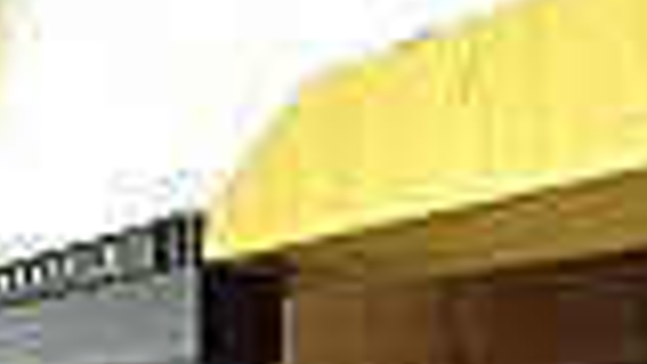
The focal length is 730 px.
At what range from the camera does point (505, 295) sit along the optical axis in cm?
108.0

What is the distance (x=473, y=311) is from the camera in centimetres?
111.7

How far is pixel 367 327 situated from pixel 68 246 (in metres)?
0.923

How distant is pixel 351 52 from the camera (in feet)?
0.975

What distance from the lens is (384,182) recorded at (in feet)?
0.864

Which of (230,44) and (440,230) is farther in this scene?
(230,44)

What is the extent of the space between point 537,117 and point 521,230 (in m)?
0.051

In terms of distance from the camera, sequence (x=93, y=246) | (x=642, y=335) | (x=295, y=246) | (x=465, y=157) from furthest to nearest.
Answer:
1. (x=642, y=335)
2. (x=93, y=246)
3. (x=295, y=246)
4. (x=465, y=157)

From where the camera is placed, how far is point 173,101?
383 millimetres

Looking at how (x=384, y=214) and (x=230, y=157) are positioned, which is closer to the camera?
(x=384, y=214)

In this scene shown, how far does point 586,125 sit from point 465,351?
96.2 centimetres

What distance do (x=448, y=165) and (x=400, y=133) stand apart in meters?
0.028

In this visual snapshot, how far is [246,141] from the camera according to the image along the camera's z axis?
33.4cm

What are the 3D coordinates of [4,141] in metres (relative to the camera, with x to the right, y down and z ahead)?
(-0.201, -0.027, 0.517)

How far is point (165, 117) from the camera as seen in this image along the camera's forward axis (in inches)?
15.20

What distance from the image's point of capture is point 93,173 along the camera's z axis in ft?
1.403

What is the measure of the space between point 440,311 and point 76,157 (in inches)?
32.19

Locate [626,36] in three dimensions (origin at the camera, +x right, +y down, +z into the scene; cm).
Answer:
(8.8, -4.3, 20.2)

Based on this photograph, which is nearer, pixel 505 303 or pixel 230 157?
pixel 230 157

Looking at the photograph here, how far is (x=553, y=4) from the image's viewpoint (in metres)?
0.225

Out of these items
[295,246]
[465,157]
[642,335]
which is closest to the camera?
[465,157]

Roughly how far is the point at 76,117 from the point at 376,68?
0.764 ft

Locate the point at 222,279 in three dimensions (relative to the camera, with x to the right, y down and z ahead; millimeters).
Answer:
(-42, 42, 335)
